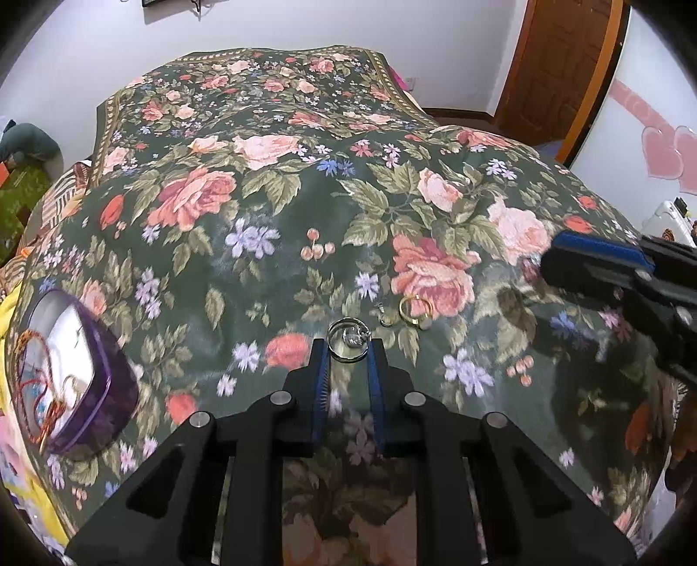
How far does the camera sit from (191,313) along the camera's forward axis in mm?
125

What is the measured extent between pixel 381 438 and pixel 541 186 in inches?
7.72

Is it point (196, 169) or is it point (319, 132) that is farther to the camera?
point (319, 132)

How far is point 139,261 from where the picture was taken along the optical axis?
127 millimetres

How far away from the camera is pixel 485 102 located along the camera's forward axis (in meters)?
1.606

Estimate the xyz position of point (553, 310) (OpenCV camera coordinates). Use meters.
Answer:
(0.113, 0.016, 0.117)

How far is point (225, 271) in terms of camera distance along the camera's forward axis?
130 millimetres

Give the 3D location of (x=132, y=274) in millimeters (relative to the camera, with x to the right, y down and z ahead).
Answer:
(-135, -4, 125)

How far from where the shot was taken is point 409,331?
0.139 metres

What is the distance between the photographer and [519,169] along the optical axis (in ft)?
0.545

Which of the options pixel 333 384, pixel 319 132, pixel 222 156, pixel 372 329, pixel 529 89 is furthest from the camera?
pixel 529 89

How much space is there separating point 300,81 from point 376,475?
0.623m

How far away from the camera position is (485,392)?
0.382 ft

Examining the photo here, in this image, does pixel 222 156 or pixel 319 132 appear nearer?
pixel 222 156

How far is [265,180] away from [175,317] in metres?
0.098

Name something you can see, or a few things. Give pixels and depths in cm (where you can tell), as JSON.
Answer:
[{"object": "bedspread", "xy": [262, 270], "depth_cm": 13.4}, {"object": "purple tin", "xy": [87, 383]}, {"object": "silver ring", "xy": [347, 344]}, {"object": "gold ring", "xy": [415, 308]}]

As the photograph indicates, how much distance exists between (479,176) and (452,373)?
0.147 meters

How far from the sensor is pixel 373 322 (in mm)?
141
